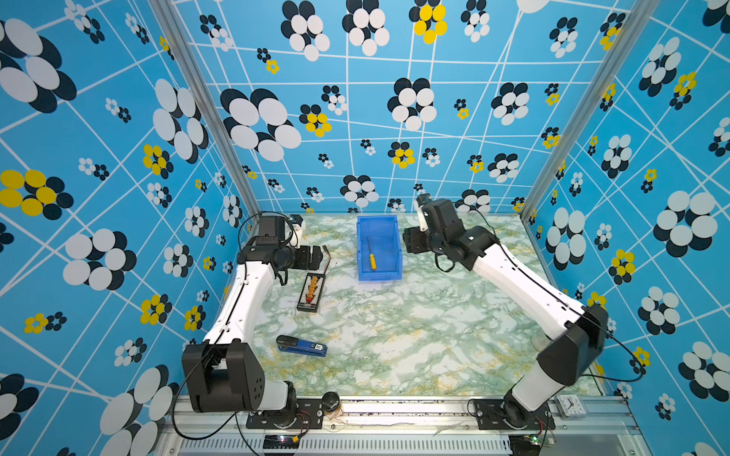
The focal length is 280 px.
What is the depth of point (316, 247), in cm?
76.7
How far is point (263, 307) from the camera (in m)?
0.954
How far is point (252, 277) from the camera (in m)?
0.528
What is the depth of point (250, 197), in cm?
116.4
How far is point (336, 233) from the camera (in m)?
1.160
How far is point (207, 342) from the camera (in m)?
0.427
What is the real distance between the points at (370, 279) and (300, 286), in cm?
25.3
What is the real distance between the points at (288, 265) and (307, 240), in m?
0.449
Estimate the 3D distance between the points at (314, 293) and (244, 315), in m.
0.500
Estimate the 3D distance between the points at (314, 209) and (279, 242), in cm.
60.1
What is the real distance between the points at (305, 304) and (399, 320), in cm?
32.0
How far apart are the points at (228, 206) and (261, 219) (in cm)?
52.0
